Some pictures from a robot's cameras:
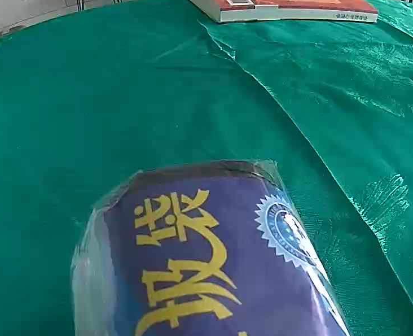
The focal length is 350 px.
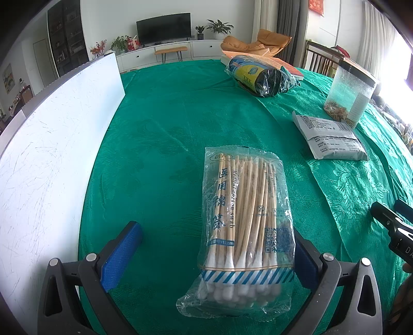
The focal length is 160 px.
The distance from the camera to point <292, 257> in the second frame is 7 cm.
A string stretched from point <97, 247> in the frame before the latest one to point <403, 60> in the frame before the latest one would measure 34 cm.
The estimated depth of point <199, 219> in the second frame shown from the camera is 12 cm.
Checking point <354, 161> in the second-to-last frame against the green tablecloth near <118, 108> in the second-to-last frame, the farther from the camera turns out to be the green tablecloth near <118, 108> in the second-to-last frame.
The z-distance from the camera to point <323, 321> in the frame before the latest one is 7 cm.
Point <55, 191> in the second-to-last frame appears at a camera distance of 17 cm.
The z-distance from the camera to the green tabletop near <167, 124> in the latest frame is 20 cm.
